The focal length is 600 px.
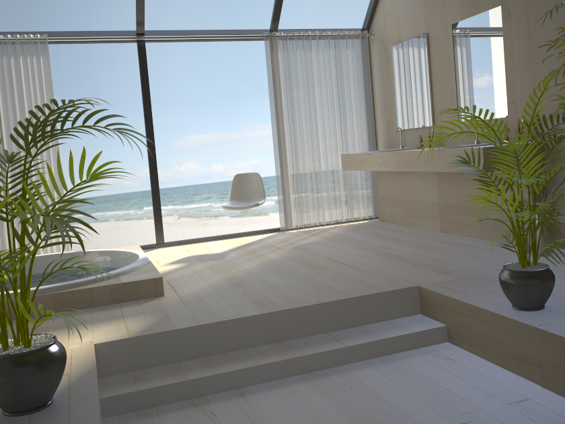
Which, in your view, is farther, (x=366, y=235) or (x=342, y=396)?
(x=366, y=235)

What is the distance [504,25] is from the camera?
448 cm

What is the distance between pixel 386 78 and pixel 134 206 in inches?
432

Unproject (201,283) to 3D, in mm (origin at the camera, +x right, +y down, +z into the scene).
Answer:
(-558, 492, 4157)

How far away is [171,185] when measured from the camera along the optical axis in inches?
636

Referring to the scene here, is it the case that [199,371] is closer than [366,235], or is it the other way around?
[199,371]

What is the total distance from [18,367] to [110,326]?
1148mm

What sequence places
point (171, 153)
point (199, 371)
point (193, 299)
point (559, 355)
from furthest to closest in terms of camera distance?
point (171, 153) → point (193, 299) → point (199, 371) → point (559, 355)

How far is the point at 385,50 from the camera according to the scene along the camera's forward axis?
626 centimetres

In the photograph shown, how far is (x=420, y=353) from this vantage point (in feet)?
10.4

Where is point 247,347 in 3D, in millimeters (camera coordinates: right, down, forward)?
(-184, 722, 3231)

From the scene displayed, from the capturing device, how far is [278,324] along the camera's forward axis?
129 inches

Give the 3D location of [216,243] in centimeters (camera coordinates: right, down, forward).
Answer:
(-65, 31, 599)

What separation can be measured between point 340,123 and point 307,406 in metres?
4.20

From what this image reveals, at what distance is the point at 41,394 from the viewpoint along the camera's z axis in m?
2.20

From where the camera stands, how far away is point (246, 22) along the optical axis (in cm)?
1611

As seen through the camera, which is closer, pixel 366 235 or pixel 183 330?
pixel 183 330

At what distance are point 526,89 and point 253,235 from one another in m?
3.12

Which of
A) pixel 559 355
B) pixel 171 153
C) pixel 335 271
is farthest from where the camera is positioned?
pixel 171 153

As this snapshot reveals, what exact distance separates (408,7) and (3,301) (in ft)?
15.7

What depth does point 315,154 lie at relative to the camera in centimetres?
640

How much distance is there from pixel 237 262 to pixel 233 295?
1122 mm

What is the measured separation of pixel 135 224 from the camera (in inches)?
630
